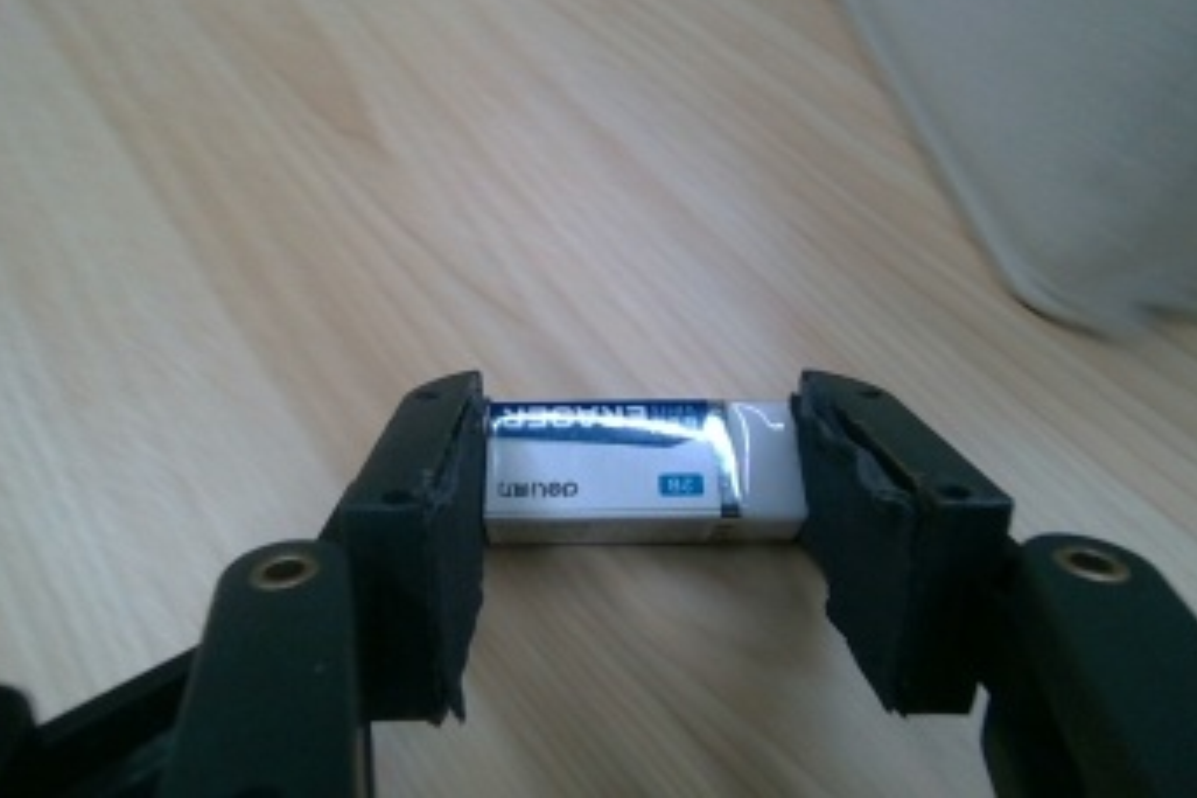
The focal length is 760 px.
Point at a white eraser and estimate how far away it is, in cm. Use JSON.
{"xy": [614, 474], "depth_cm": 8.9}
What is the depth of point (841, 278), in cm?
13.1
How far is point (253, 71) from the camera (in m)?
0.158
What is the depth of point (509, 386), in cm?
12.0
